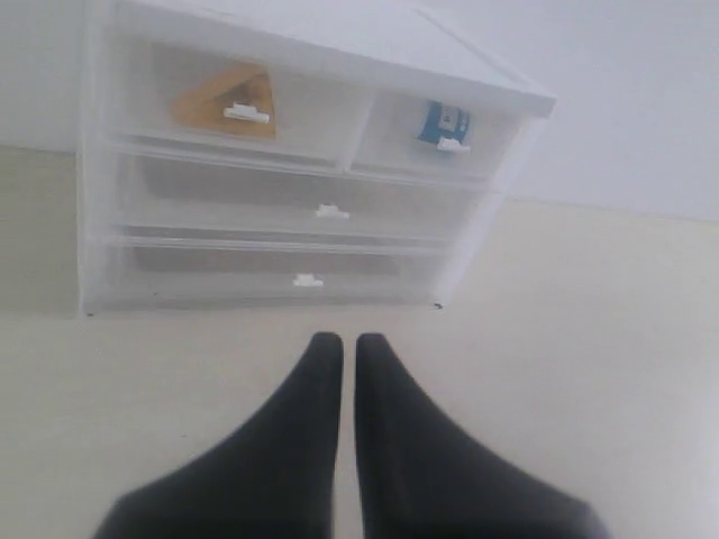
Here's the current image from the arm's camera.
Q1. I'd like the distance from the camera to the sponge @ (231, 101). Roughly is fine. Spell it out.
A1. thirty-nine centimetres

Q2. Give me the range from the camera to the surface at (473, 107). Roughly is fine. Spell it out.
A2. forty-four centimetres

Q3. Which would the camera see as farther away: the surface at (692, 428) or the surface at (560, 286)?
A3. the surface at (560, 286)

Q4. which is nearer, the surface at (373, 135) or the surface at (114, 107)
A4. the surface at (114, 107)

